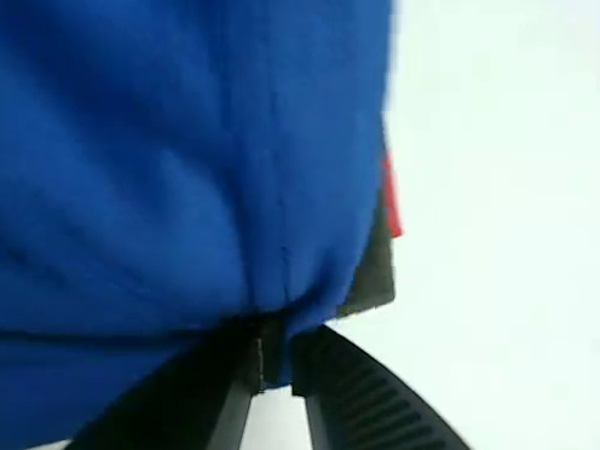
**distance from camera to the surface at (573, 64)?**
Around 0.166 metres.

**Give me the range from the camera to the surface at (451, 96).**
It's about 0.165 metres away.

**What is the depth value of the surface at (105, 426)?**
0.090 metres or so.

